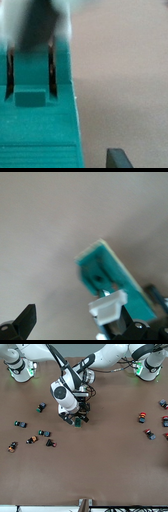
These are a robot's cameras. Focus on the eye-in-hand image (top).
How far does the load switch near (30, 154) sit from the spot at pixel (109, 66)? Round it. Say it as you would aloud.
thirteen centimetres
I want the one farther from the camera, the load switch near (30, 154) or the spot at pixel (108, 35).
the spot at pixel (108, 35)
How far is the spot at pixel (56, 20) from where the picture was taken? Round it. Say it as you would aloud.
fifteen centimetres
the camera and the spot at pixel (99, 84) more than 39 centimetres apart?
nope
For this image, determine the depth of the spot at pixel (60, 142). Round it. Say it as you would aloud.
thirteen centimetres
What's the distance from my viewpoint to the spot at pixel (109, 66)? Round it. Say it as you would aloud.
twenty-five centimetres
